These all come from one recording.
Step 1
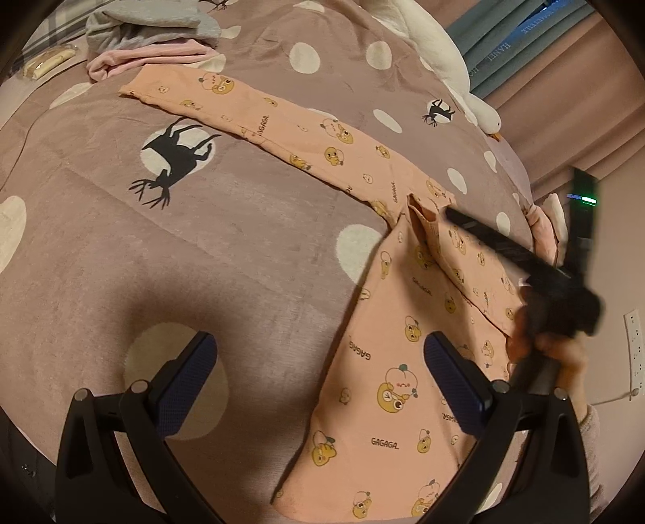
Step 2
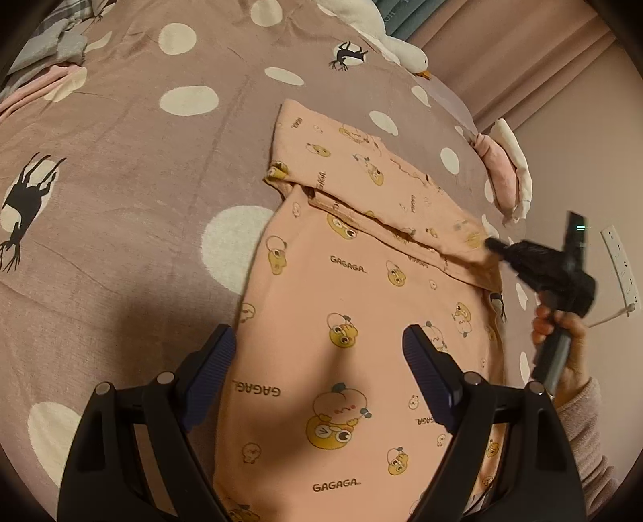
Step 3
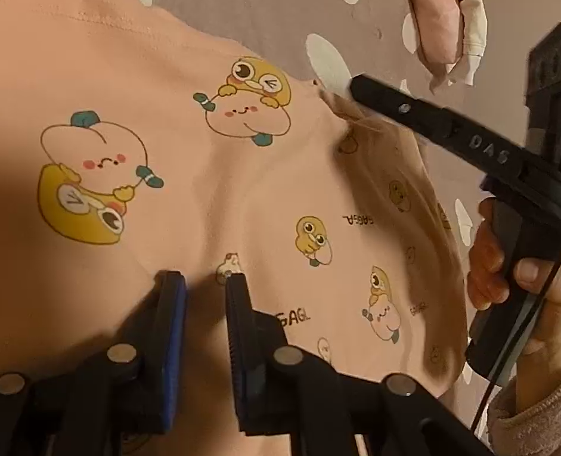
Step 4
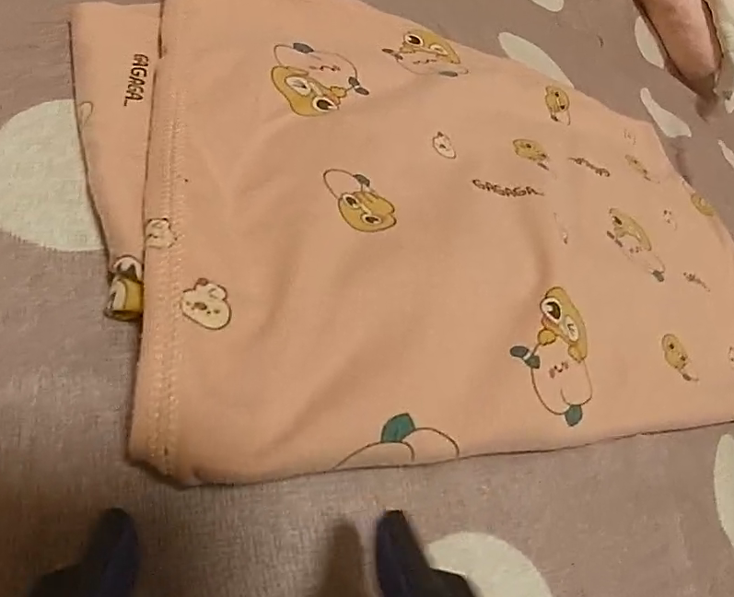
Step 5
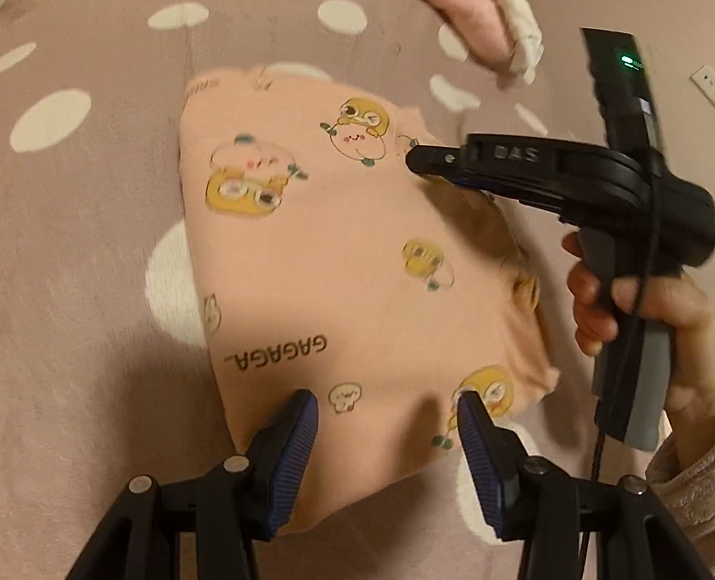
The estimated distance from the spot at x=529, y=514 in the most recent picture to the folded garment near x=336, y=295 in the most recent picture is 9.9 centimetres.
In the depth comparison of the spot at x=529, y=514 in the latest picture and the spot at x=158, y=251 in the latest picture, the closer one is the spot at x=529, y=514 in the latest picture.
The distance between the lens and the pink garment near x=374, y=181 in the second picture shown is 26.6 centimetres.
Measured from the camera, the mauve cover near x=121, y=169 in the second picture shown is 12.9 centimetres away.
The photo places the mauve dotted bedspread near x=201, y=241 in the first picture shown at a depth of 16.0 centimetres.
